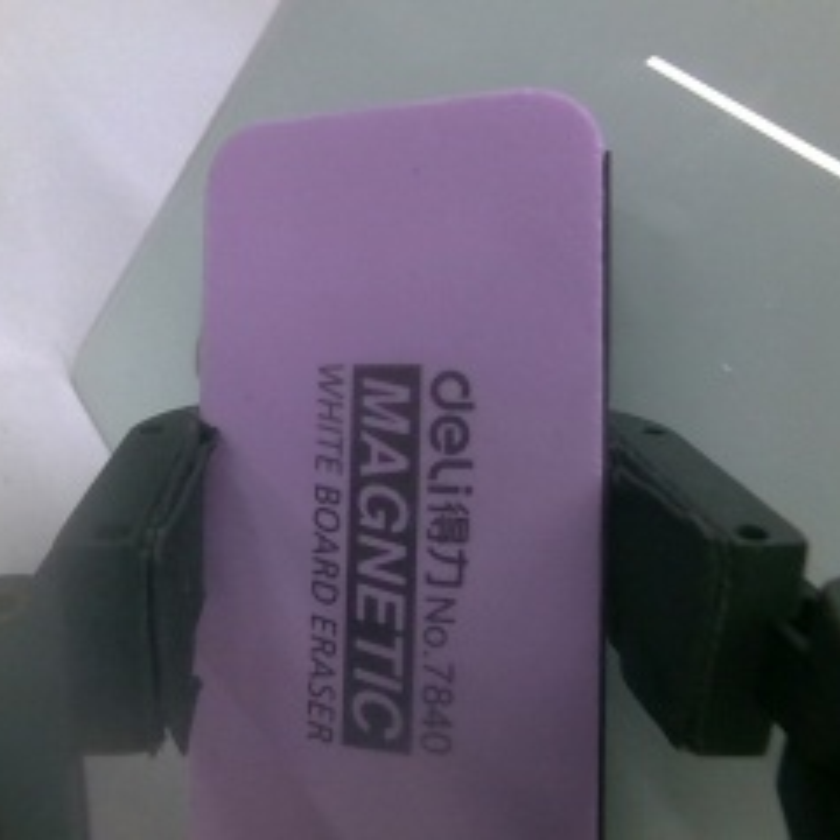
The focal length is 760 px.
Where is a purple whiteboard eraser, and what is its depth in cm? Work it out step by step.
Position in the image: (400, 635)
Endpoints: (211, 463), (603, 468)
Apparent size = √((603 - 211)² + (468 - 463)²) = 392 px
Physical size ≈ 4.2 cm
Distance = focal length × physical size / apparent size = 760 × 4.2 / 392 = 8.1 cm
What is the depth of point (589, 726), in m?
0.072
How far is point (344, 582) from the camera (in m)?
0.079
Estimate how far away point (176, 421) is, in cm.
9.1
